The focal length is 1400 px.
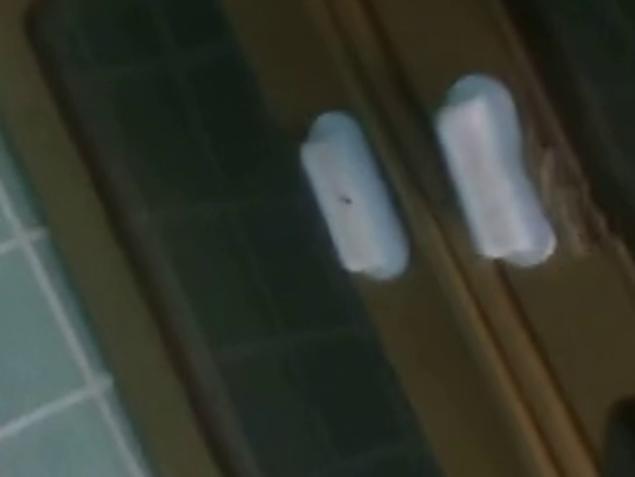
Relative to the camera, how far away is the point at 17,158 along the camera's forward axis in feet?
1.382

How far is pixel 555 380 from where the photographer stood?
0.992 feet

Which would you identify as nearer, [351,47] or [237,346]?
[351,47]

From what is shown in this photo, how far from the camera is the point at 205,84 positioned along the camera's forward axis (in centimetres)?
34.9

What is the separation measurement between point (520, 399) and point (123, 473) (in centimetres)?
14.6

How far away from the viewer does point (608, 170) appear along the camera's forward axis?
0.947 feet

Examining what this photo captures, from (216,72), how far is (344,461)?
10.1 cm

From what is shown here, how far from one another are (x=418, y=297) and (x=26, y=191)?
15.5 centimetres

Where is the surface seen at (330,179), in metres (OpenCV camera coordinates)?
(0.003, -0.013, 0.314)

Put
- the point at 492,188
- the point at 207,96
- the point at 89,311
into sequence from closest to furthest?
the point at 492,188 < the point at 207,96 < the point at 89,311

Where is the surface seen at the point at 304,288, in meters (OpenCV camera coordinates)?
(-0.003, 0.012, 0.343)

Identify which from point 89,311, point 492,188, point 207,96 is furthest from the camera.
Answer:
point 89,311

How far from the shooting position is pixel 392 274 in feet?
1.039

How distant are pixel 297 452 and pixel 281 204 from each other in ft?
0.217

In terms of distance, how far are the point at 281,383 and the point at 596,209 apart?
10.4cm

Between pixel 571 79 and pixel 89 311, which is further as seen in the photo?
pixel 89 311

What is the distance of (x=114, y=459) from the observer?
405mm

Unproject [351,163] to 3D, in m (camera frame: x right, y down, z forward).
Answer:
(0.007, -0.017, 0.311)

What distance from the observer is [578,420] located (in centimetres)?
30.0

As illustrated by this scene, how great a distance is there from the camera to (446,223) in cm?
30.4

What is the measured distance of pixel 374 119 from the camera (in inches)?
12.16

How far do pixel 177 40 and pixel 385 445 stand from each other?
0.371 feet
